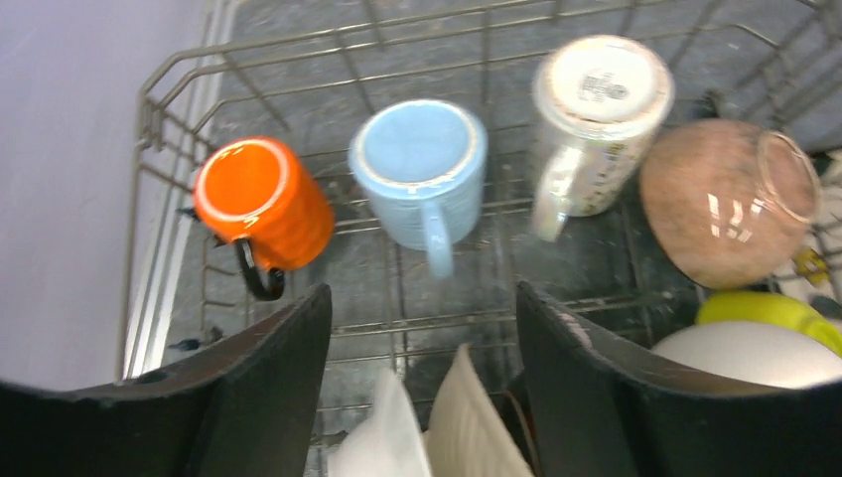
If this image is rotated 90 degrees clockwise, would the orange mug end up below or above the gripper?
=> Above
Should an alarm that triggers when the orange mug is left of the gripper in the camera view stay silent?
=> No
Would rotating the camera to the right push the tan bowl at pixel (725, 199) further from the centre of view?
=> No
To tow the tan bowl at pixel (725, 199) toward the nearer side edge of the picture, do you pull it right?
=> Yes
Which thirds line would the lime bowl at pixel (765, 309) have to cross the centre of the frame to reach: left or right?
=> Left
